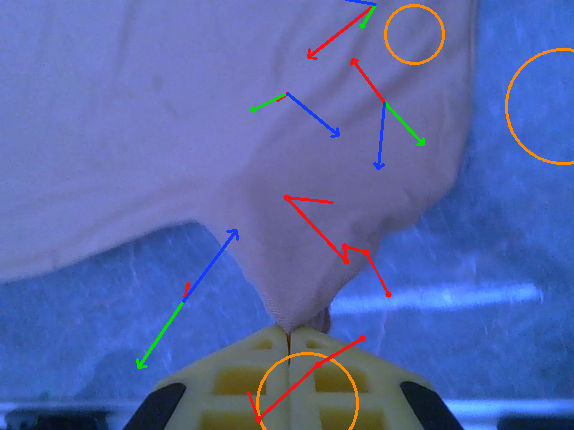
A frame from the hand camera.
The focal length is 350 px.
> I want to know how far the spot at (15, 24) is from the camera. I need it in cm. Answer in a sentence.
The distance between the lens and the spot at (15, 24) is 34.3 centimetres.
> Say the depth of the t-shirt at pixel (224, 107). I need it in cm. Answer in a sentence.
The distance from the camera to the t-shirt at pixel (224, 107) comes out to 26.7 centimetres.
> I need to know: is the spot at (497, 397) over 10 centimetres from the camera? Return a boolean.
true
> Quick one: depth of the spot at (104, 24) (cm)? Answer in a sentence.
Relative to the camera, the spot at (104, 24) sits at a depth of 30.0 centimetres.
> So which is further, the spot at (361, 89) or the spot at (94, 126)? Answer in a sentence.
Looking at the spot at (361, 89) and the spot at (94, 126), the one further back is the spot at (94, 126).
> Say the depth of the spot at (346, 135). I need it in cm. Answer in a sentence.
The spot at (346, 135) has a depth from the camera of 23.3 centimetres.
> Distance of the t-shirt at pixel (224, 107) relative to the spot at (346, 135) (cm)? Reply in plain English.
Straight-line distance, the spot at (346, 135) to the t-shirt at pixel (224, 107): 9.8 centimetres.
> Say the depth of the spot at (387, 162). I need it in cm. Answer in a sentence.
The z-distance from the camera to the spot at (387, 162) is 22.5 centimetres.
